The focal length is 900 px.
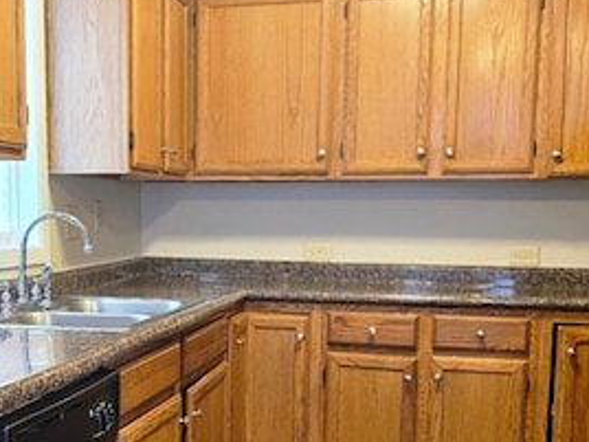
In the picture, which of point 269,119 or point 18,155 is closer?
point 18,155

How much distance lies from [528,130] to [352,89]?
2.31ft

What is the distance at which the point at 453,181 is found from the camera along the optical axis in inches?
156

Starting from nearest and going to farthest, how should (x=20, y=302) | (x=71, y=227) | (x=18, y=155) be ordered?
(x=18, y=155) < (x=20, y=302) < (x=71, y=227)

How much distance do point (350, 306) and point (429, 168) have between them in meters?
0.69

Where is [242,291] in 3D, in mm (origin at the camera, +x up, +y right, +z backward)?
(-275, -203, -3506)

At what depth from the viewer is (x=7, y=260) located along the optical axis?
2.79m

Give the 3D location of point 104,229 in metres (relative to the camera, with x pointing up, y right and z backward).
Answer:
(-0.03, -0.80, -3.72)

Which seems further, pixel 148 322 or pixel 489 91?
pixel 489 91

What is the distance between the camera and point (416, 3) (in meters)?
3.79

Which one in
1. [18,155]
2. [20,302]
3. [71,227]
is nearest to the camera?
[18,155]

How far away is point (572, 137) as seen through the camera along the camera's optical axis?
370 cm

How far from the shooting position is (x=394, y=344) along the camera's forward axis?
3497mm

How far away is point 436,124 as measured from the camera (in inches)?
149

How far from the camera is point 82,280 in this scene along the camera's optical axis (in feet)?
11.1

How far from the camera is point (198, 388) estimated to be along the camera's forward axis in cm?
283

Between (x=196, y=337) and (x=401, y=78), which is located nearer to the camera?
(x=196, y=337)

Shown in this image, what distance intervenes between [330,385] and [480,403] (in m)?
0.56

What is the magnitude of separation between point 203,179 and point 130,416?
1.90 m

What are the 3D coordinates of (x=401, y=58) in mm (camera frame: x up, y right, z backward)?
(642, 413, -3800)

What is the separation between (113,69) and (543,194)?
1894mm

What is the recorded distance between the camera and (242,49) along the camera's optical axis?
3.92 m

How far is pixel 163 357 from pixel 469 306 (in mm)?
1419
